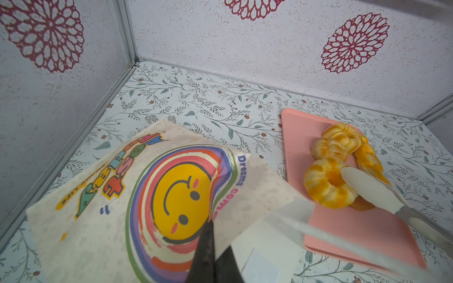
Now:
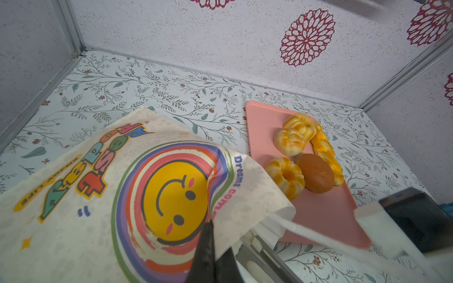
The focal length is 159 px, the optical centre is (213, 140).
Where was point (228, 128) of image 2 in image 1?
[263, 134]
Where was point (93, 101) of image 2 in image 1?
[144, 105]
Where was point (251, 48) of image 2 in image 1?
[289, 55]
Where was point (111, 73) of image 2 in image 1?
[158, 80]
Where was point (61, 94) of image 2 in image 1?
[121, 98]
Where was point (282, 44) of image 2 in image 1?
[324, 51]
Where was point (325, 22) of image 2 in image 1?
[376, 27]
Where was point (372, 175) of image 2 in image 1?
[432, 198]
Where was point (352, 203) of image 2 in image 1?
[405, 228]
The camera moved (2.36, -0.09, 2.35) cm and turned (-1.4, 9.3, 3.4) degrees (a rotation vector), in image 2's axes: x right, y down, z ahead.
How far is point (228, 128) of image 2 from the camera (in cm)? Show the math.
Same point in image 1: (263, 134)
Lens distortion: small
Corrected for the turn = (263, 134) rotated by (1.4, -9.3, -3.4) degrees = (235, 128)
Parallax in x = 235 - 228 = 7 px, too small to triangulate
Estimated depth ≈ 45.3 cm
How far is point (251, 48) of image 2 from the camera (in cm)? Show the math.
Same point in image 1: (289, 55)
Lens distortion: small, but non-square pixels can throw off triangulation
Estimated depth ≈ 55.7 cm
